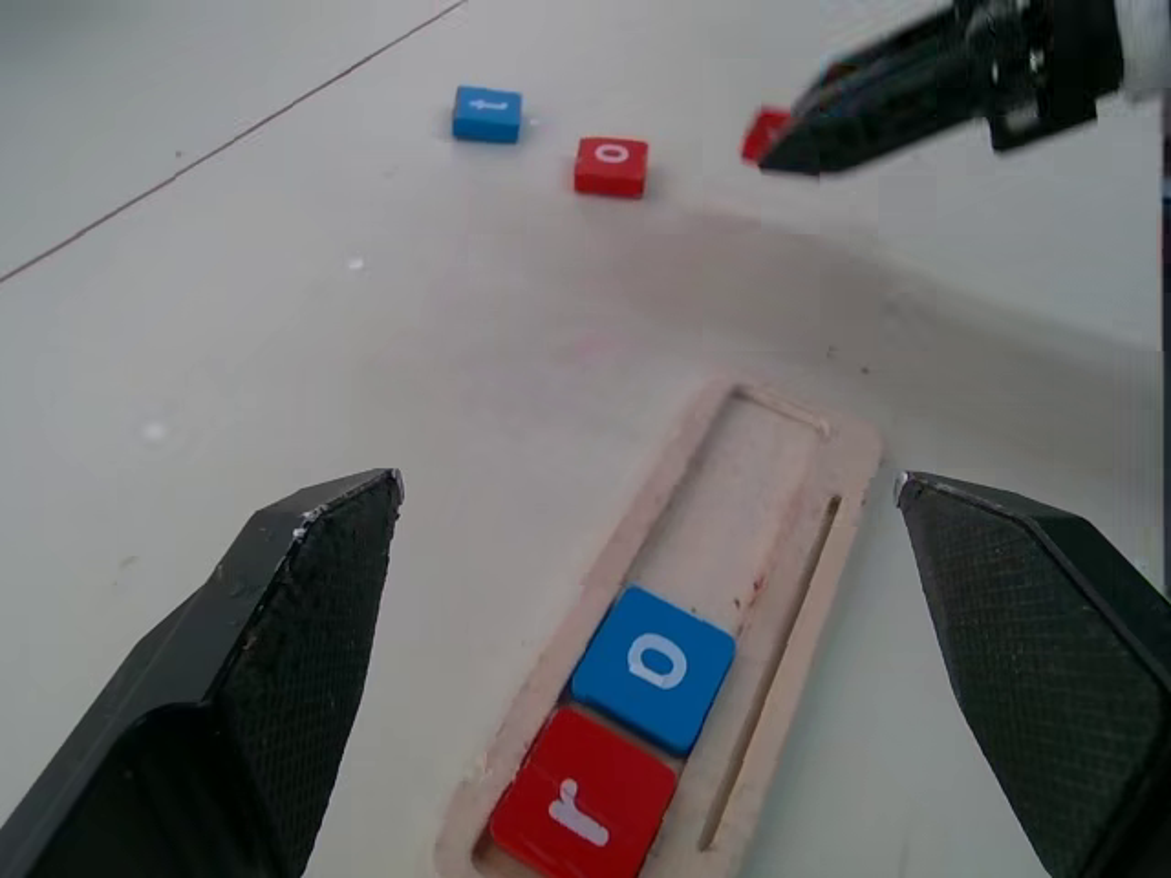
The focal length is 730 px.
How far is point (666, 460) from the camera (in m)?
0.215
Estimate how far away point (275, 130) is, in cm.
31.1
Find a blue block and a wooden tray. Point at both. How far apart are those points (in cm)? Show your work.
Blue block: at (652, 668), depth ≈ 17.1 cm
Wooden tray: at (738, 529), depth ≈ 20.5 cm
Difference in the image plane ≈ 4.0 cm
Depth difference = 20.5 - 17.1 = 3.4 cm
Total distance = √(difference in the image plane² + depth difference²) = √(4.0² + 3.4²) = 5.2 cm
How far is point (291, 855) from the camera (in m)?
0.069
